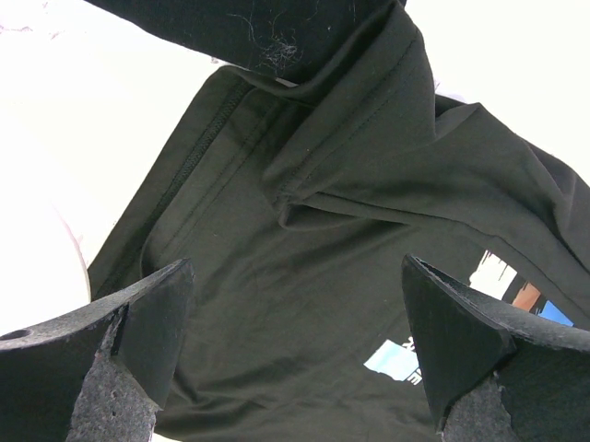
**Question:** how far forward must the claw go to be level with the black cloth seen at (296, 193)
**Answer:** 53 millimeters or so.

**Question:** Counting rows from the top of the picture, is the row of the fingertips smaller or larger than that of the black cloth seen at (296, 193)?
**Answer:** The row number is larger for the fingertips.

